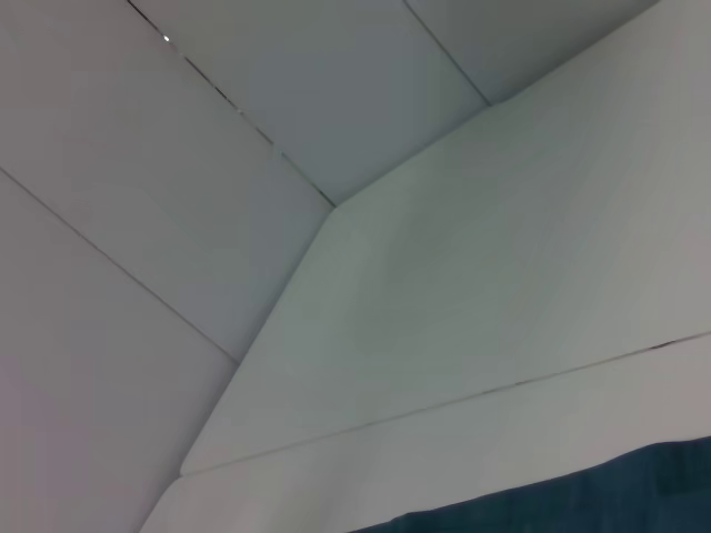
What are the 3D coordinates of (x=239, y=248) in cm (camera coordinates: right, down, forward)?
(-19.9, -3.6, 109.4)

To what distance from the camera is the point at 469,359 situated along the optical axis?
1.900ft

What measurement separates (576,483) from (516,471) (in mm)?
58

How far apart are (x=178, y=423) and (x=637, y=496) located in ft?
2.35

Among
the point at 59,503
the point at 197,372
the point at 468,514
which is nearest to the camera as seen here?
the point at 468,514

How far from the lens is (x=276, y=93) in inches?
44.39

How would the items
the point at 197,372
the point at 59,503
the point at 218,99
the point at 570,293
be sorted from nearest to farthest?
the point at 570,293
the point at 59,503
the point at 197,372
the point at 218,99

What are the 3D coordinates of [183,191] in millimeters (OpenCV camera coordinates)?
(-276, -122, 1049)

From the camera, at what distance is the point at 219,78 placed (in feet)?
3.72

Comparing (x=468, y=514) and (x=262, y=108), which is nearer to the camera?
(x=468, y=514)

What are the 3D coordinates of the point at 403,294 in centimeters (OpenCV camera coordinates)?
(4.9, 2.9, 77.2)

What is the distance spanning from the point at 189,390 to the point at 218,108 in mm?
477

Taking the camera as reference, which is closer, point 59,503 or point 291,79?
point 59,503

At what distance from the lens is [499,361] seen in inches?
21.46

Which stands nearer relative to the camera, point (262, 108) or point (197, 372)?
point (197, 372)

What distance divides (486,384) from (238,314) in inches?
23.61

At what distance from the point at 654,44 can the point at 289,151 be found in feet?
2.10

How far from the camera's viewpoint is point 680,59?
0.69 metres

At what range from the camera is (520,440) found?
46.2 centimetres

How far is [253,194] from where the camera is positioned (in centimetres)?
114.3

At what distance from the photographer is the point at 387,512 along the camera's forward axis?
514 millimetres

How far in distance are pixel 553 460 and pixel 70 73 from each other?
86.2 centimetres

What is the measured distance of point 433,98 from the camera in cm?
105.7
